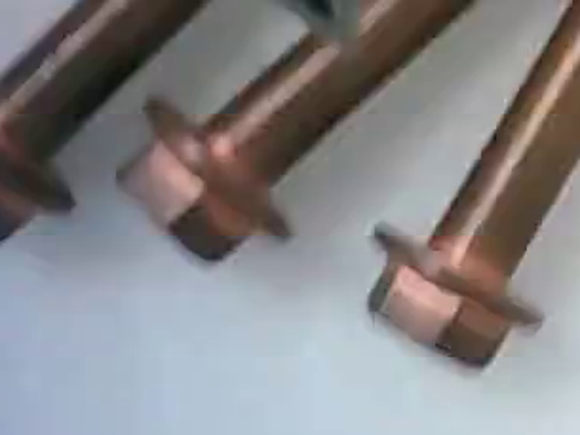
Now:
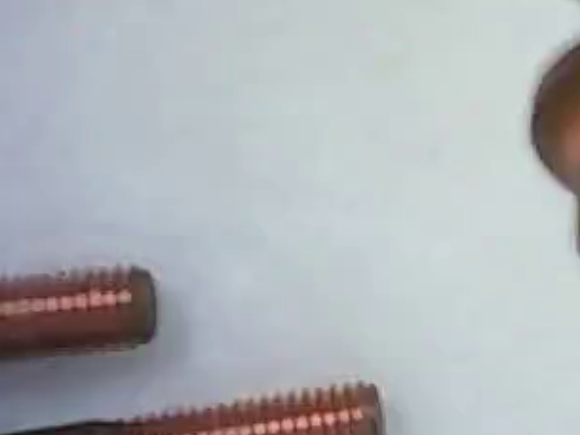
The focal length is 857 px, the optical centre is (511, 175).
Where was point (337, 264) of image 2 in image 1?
out of view
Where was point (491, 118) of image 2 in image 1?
out of view
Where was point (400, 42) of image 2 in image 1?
out of view
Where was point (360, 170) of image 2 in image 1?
out of view
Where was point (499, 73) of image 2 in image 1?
out of view
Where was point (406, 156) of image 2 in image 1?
out of view
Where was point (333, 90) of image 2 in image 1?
out of view
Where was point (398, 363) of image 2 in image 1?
out of view
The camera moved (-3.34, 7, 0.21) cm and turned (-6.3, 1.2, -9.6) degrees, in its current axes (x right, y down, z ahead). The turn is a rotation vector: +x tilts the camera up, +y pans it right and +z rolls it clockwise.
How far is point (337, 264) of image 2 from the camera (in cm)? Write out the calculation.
Same point in image 1: out of view, so can't triangulate
Depth by eye ≈ 22.9 cm
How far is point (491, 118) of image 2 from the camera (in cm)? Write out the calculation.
Same point in image 1: out of view, so can't triangulate
Depth by eye ≈ 22.2 cm
